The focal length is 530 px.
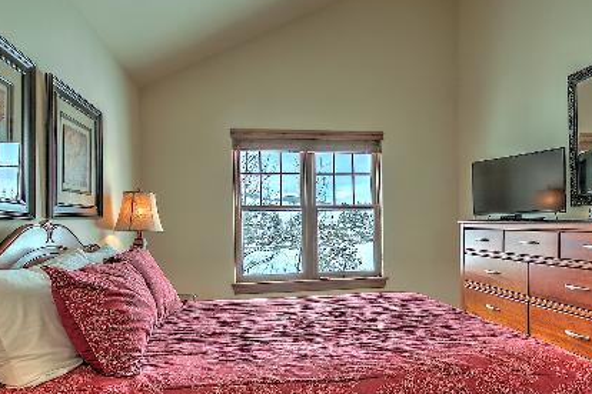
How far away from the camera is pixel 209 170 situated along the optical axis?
4908 millimetres

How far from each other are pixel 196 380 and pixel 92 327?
38 centimetres

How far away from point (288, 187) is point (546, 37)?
2508mm

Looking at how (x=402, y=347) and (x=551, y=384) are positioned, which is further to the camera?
(x=402, y=347)

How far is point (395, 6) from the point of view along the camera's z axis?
517cm

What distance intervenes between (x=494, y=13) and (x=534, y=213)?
1845mm

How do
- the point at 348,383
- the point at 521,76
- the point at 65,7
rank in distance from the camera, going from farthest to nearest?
the point at 521,76 > the point at 65,7 > the point at 348,383

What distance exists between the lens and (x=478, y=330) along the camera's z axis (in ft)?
6.95

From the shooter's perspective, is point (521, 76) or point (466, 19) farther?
point (466, 19)

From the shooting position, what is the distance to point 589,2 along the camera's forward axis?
3.53 metres

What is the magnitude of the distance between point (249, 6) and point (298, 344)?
9.93ft

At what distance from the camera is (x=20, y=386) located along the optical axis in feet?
5.03

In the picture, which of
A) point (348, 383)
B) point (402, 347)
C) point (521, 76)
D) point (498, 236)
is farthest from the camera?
point (521, 76)

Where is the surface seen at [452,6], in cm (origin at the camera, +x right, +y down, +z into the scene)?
(154, -187, 524)

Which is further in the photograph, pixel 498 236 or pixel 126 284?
pixel 498 236

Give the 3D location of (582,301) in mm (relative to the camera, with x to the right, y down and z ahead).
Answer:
(1517, 556, 2729)

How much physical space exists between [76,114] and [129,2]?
77cm

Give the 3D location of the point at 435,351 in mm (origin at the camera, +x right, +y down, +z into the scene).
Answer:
(485, 539, 1796)

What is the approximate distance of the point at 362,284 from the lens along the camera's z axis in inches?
199

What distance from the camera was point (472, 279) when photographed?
394cm

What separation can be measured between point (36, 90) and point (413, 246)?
363cm

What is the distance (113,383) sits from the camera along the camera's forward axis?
1535mm

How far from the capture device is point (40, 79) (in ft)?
8.74
